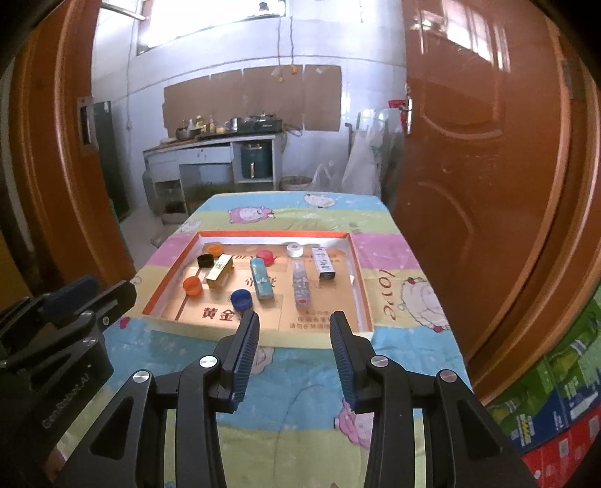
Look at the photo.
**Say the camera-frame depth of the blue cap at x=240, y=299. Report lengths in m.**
0.311m

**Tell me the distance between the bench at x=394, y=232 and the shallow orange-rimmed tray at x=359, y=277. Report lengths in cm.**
23.4cm

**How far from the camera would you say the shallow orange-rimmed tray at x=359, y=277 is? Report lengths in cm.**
33.1cm

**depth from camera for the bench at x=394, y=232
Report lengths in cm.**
50.1cm

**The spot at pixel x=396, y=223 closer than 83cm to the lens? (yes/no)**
no

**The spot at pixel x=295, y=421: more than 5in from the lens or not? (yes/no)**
yes

